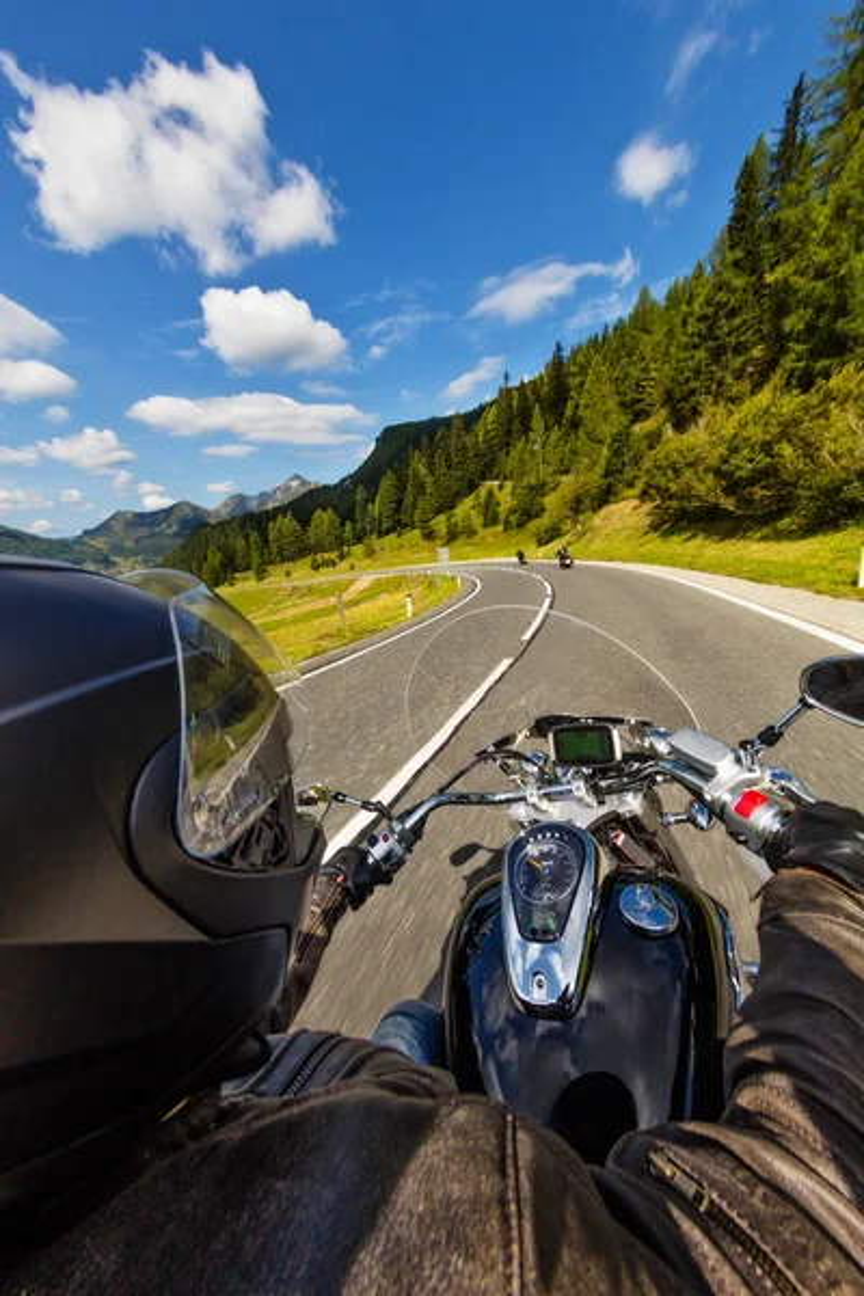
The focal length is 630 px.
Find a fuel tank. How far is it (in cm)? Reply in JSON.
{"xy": [610, 1027], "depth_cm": 73.8}
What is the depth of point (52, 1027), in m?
0.537
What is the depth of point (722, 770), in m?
0.967
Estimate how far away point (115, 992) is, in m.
0.572
